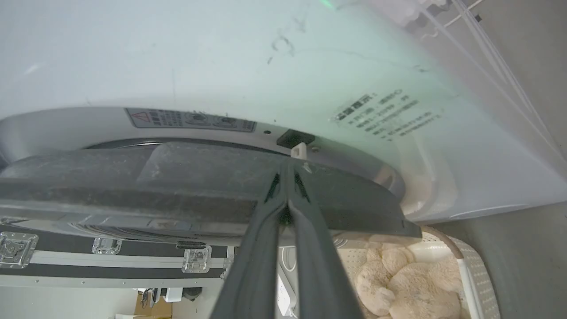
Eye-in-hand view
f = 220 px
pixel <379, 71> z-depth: 7.6 cm.
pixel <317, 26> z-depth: 6.1 cm.
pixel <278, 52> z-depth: 6.9 cm.
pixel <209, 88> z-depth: 8.4 cm.
